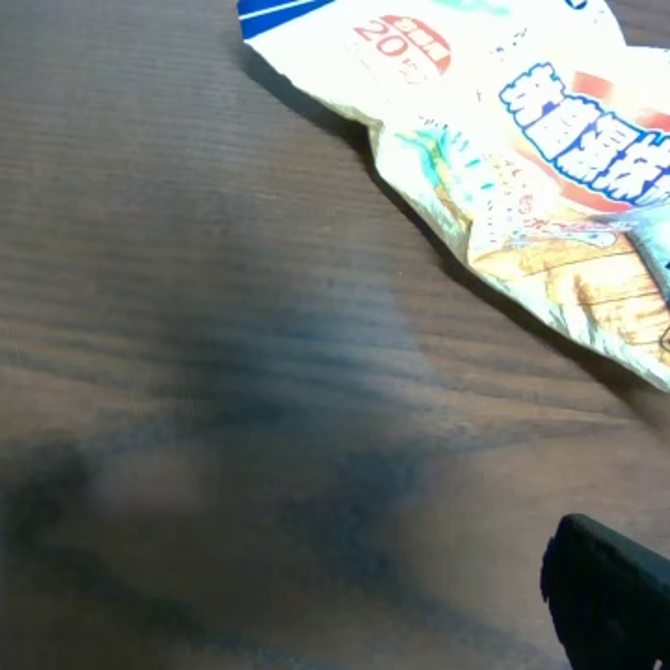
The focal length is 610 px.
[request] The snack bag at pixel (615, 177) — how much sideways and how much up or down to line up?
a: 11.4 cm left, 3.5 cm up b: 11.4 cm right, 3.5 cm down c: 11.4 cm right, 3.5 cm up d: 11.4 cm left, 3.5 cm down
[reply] c: 11.4 cm right, 3.5 cm up
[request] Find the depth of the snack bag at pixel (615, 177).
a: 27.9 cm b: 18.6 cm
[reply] b: 18.6 cm
